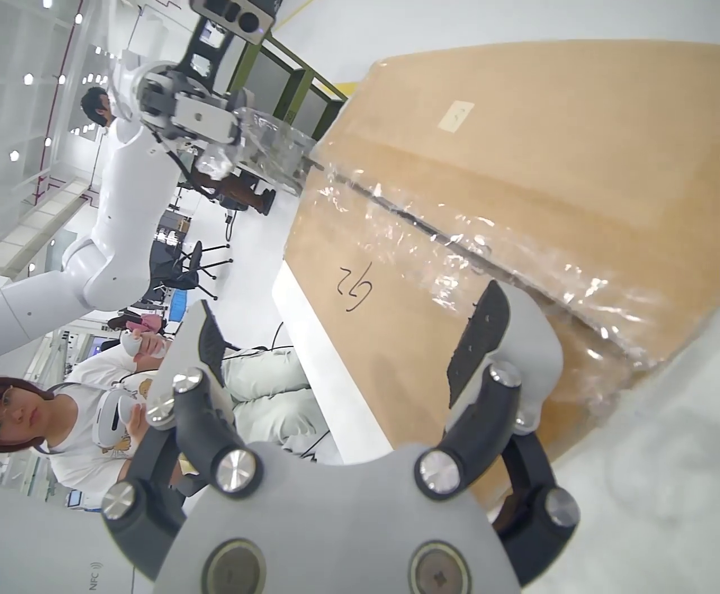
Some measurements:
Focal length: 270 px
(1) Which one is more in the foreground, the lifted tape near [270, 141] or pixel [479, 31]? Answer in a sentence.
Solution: In this photo, of the lifted tape near [270, 141] and pixel [479, 31], the one closer to the camera is the lifted tape near [270, 141].
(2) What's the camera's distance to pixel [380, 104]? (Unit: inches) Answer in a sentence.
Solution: Pixel [380, 104] lies at roughly 8.9 inches from the camera.
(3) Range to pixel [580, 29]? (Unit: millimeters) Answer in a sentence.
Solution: In this image, the depth of pixel [580, 29] is roughly 784 millimeters.
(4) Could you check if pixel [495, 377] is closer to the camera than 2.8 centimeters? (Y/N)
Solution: N
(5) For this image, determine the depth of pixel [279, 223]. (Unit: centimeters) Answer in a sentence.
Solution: In camera coordinates, pixel [279, 223] has a depth of 247.1 centimeters.
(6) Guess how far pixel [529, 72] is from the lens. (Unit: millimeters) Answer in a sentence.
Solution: The estimated depth of pixel [529, 72] from the camera is 128 millimeters.
